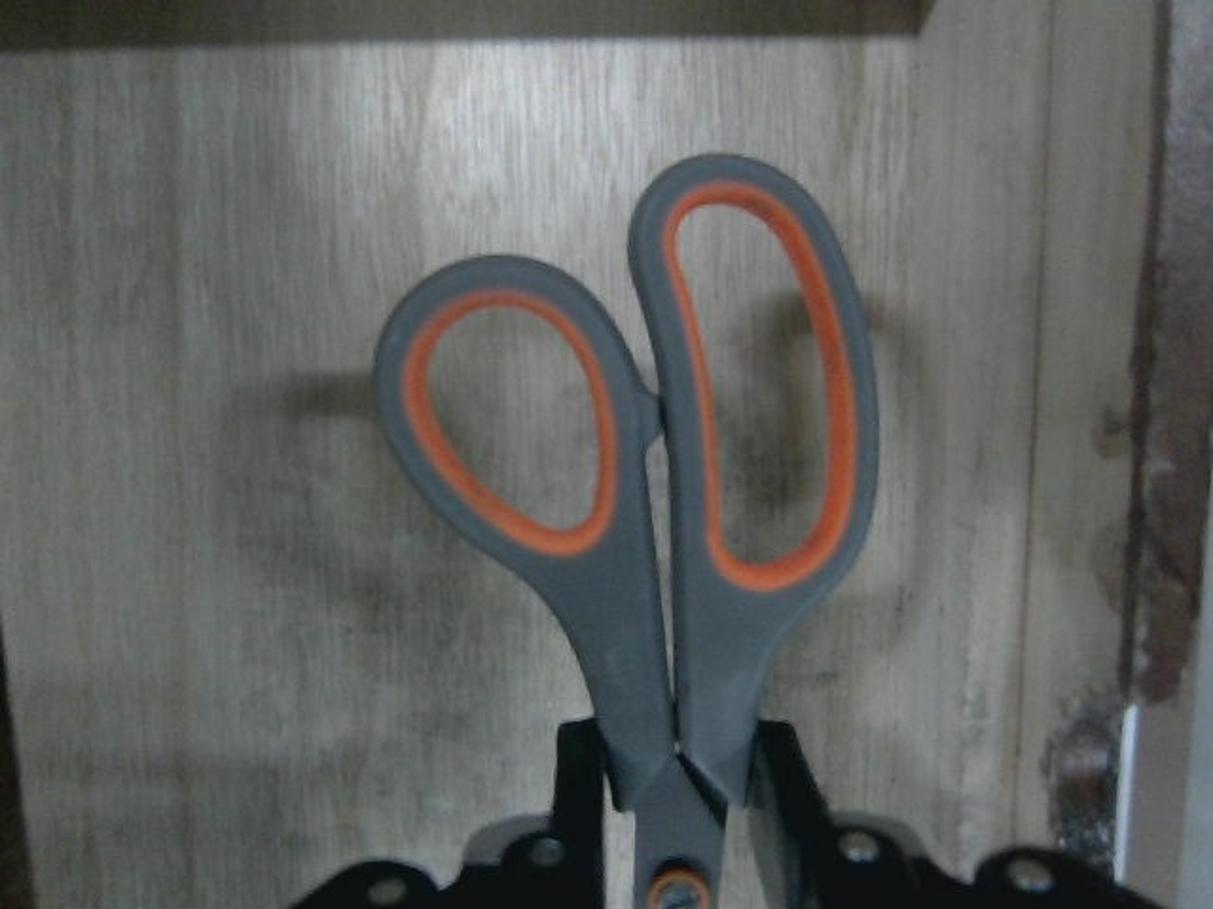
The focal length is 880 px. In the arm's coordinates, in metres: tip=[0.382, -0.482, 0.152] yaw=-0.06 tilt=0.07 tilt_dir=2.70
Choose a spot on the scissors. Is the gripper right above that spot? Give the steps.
Scissors: at (679, 743)
Spot straight below the gripper: (676, 774)
Offset right in the image ≈ 0.000 m
Offset up in the image ≈ 0.013 m
Image right, in the arm's axes = (cos(yaw), sin(yaw)) = (cos(-0.06), sin(-0.06)) = (0.998, -0.060)
Image up, in the arm's axes = (-sin(yaw), cos(yaw)) = (0.060, 0.998)
Move = offset right × image right + offset up × image up = 0.000 × (0.998, -0.060) + 0.013 × (0.060, 0.998) = (0.001, 0.013) m
New position = tip + move = (0.382, -0.482) + (0.001, 0.013) = (0.383, -0.469) m
Distance to move = √(0.001² + 0.013²) = 0.013 m
Lined up (within 0.02 m)? 0.013 < 0.02, so yes
